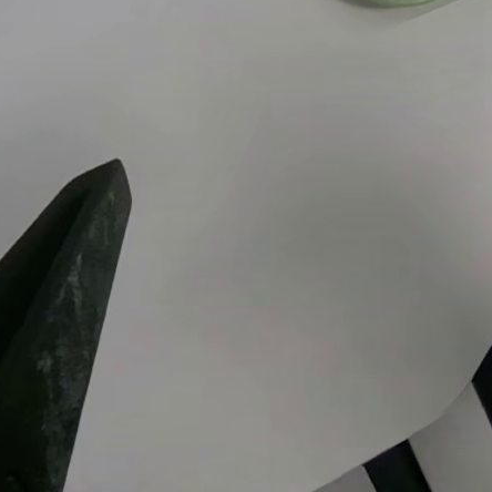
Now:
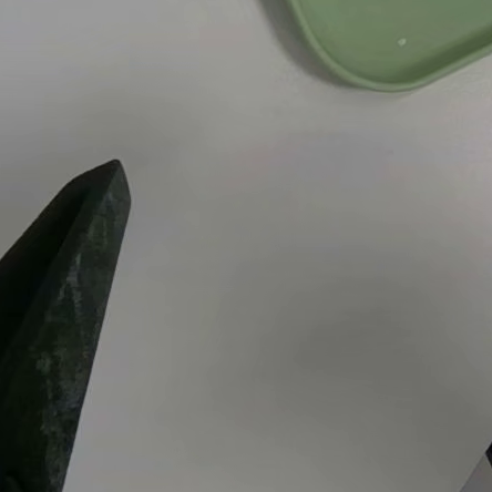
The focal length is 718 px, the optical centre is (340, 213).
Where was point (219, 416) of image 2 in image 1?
[240, 306]
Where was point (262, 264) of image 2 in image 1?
[282, 162]
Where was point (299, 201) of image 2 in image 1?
[317, 105]
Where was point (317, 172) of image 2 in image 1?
[334, 80]
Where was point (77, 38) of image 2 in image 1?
out of view
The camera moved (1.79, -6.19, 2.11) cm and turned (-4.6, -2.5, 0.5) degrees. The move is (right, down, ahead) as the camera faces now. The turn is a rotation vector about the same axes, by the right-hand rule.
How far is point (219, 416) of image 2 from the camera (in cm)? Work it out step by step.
In image 1: (240, 306)
Lens distortion: small
Corrected for the turn = (240, 306) rotated by (4.6, 2.5, -0.5) degrees = (273, 248)
Disparity in y = 248 - 416 = -168 px
Pixels from centre = 248 - 213 = 35 px
Depth = (focal length * move down - pixels from centre * move ahead) / disparity = (718 * (-6.19) - 35 * 2.11) / (-168) = (-4444.42 - 73.85) / (-168) = -4518.27 / (-168) = 26.9 cm
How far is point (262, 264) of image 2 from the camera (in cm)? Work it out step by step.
In image 1: (282, 162)
Lens distortion: small
Corrected for the turn = (282, 162) rotated by (4.6, 2.5, -0.5) degrees = (312, 104)
Disparity in y = 104 - 264 = -160 px
Pixels from centre = 104 - 213 = -109 px
Depth = (focal length * move down - pixels from centre * move ahead) / disparity = (718 * (-6.19) - (-109) * 2.11) / (-160) = (-4444.42 - (-229.99)) / (-160) = -4214.43 / (-160) = 26.3 cm
